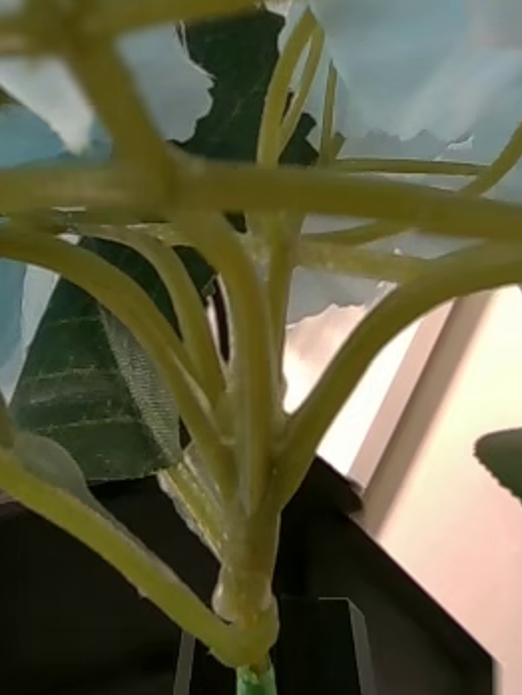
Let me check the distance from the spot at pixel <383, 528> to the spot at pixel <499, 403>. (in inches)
About 5.2 inches.
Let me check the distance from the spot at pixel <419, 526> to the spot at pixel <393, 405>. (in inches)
About 3.3 inches.
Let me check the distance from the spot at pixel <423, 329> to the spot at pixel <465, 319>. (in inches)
About 1.5 inches.
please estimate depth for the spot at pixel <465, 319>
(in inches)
About 23.1 inches.
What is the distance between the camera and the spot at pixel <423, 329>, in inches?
About 22.6 inches.
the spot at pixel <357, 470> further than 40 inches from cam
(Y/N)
N.
